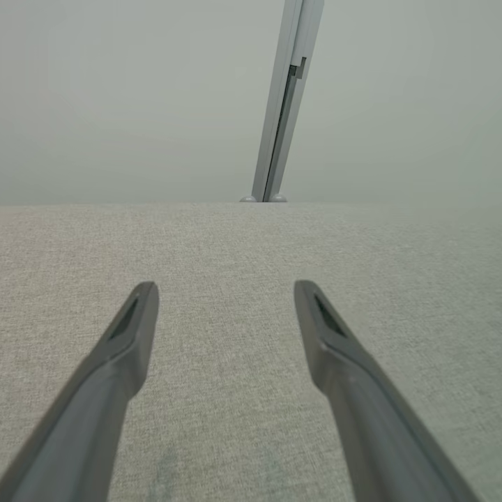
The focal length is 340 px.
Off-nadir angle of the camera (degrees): 58
